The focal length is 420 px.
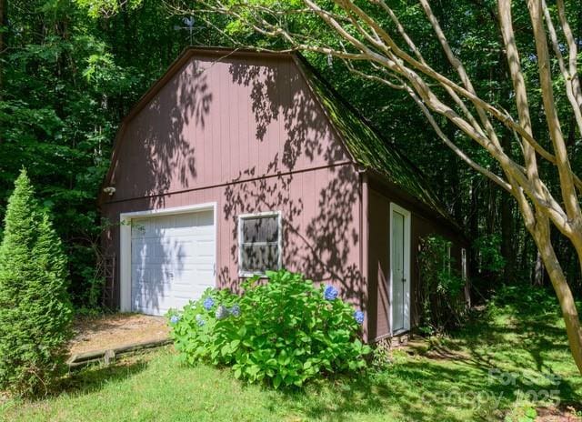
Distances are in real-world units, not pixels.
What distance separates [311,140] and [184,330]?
3.07 metres

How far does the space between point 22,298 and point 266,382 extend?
2518 millimetres

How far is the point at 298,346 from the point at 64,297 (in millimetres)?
2441

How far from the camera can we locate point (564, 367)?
5.71 m

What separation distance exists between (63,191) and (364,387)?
727 centimetres

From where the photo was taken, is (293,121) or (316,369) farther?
(293,121)

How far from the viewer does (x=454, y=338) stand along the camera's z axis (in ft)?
24.0

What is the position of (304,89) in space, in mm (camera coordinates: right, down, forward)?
(191, -1762, 6070)

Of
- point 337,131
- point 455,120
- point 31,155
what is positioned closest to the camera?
point 455,120

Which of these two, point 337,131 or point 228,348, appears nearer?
point 228,348

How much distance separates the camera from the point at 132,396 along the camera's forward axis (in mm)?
4043

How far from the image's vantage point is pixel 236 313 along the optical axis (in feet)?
14.7

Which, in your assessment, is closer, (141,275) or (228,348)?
(228,348)

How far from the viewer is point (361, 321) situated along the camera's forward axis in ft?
16.3

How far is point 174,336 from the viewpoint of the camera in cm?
510

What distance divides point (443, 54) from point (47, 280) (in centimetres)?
1104

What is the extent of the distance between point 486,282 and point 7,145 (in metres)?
12.8

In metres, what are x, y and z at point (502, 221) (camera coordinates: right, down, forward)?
(5.99, 0.30, 11.84)

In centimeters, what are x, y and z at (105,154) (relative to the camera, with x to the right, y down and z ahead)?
(-460, -141, 1035)

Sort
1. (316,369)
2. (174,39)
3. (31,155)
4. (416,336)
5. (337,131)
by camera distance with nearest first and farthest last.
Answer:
(316,369) → (337,131) → (416,336) → (31,155) → (174,39)

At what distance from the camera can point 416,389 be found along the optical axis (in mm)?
4539

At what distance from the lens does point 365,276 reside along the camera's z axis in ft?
17.5

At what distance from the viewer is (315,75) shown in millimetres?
6516
